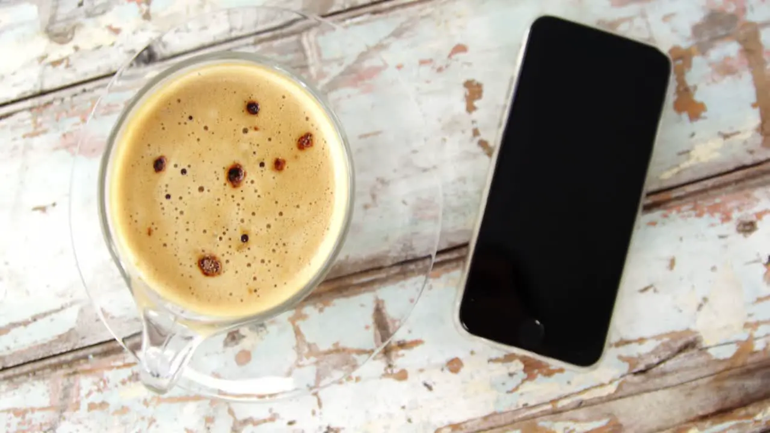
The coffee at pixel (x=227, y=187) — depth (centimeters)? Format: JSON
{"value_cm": 38.4}
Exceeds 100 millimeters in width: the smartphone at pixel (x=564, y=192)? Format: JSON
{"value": false}
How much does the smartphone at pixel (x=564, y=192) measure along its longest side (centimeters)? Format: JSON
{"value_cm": 13.4}
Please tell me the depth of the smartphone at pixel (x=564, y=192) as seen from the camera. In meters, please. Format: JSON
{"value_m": 0.414}
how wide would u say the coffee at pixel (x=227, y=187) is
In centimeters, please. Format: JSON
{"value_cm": 9.2}
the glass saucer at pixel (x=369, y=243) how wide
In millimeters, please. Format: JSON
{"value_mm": 155}
